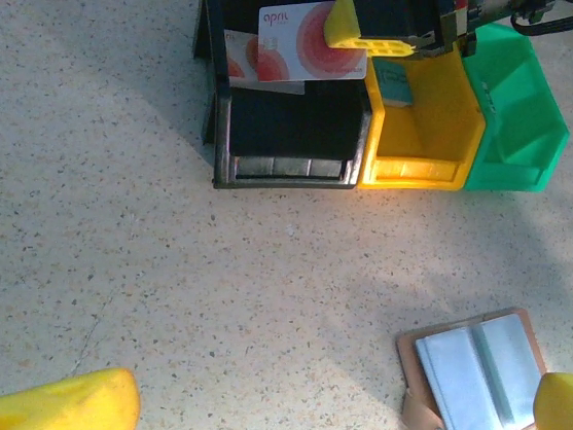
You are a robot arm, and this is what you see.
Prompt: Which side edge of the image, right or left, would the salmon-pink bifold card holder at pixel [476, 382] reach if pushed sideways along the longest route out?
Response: left

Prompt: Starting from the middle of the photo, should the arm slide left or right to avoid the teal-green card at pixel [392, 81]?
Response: left

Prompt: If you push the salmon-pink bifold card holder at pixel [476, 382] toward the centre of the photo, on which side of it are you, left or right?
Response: right

